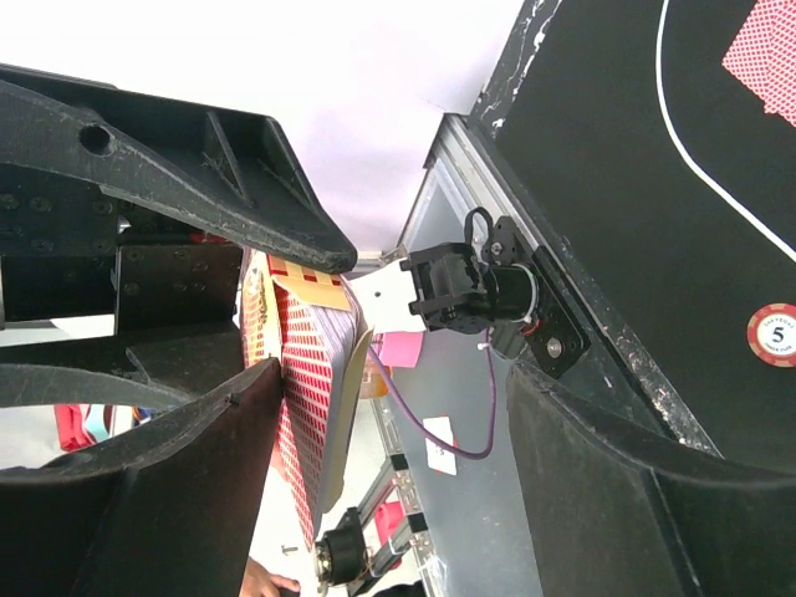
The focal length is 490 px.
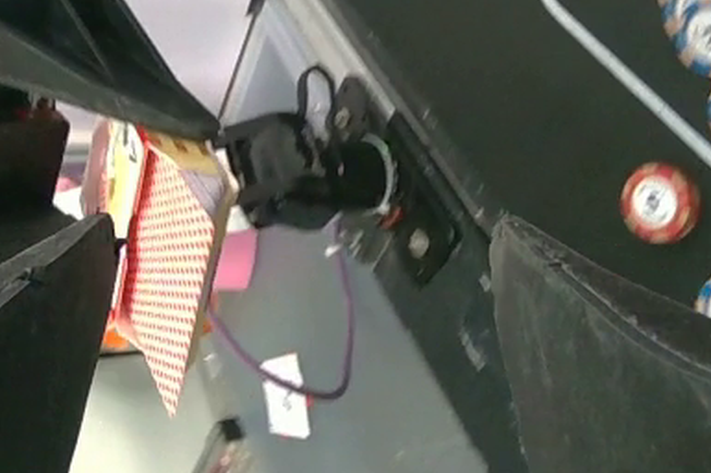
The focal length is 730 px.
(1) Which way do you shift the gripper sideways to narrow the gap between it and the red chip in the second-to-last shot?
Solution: right
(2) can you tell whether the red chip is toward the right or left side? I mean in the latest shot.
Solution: right
